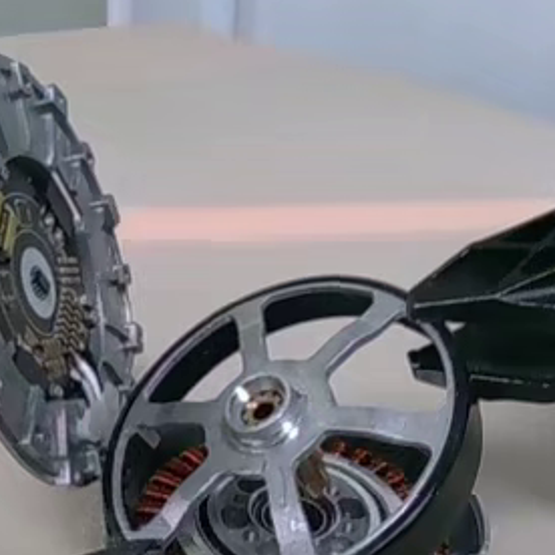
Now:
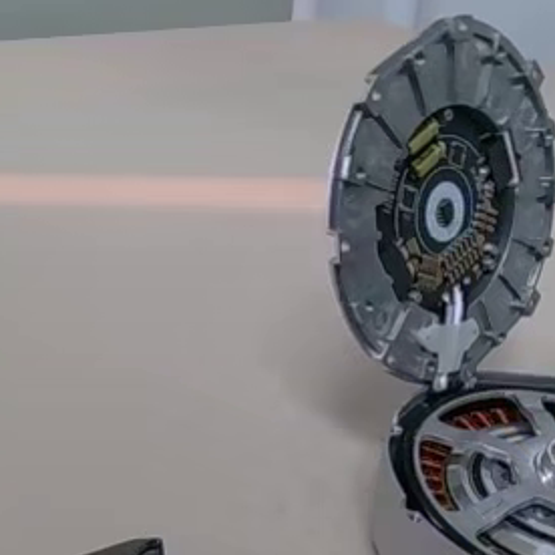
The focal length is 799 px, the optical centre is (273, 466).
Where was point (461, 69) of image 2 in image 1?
moved
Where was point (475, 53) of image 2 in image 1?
moved
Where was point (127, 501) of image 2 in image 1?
out of view
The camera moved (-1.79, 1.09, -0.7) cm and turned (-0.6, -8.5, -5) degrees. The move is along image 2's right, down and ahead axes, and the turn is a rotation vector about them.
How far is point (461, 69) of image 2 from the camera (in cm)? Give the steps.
Match in image 1: it moved, so can't triangulate
Depth ~ 18.0 cm
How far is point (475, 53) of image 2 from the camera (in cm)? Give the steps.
Match in image 1: it moved, so can't triangulate
Depth ~ 18.0 cm
